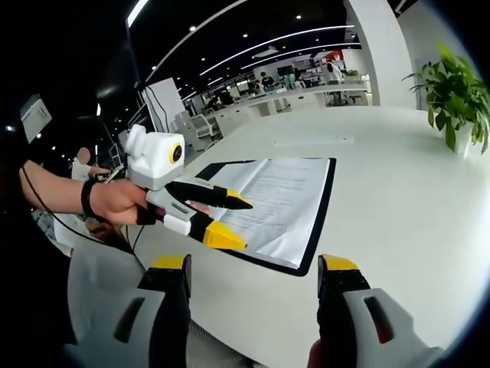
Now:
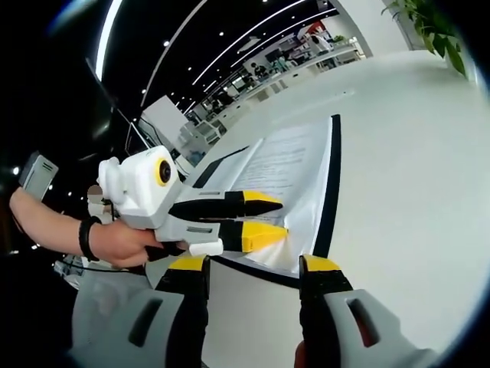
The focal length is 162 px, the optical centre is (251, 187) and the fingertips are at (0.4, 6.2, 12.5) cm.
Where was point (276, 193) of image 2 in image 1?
[278, 208]
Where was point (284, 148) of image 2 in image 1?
[287, 174]
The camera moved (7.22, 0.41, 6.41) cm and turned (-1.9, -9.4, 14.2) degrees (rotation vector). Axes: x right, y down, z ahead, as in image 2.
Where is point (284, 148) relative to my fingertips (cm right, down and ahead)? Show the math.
In image 1: (287, 174)
Lens distortion: small
Without the rotation = (287, 174) rotated by (1.9, 9.4, -14.2) degrees = (311, 156)
Disparity in x = 311 - 284 = 27 px
Pixels from centre = 311 - 251 = 60 px
Depth = (focal length * move right - pixels from centre * move ahead) / disparity = (162 * 7.22 - 60 * 6.41) / 27 = (1169.64 - 384.6) / 27 = 785.04 / 27 = 29.1 cm
Right of the camera: about 6.2 cm
Down from the camera: about -7.3 cm
From the fingertips = (right, down, depth) - fingertips = (6.2, -7.3, 29.1) - (0.4, 6.2, 12.5) = (5.8, -13.5, 16.6) cm
If I closed now, would that point be between the fingertips? no
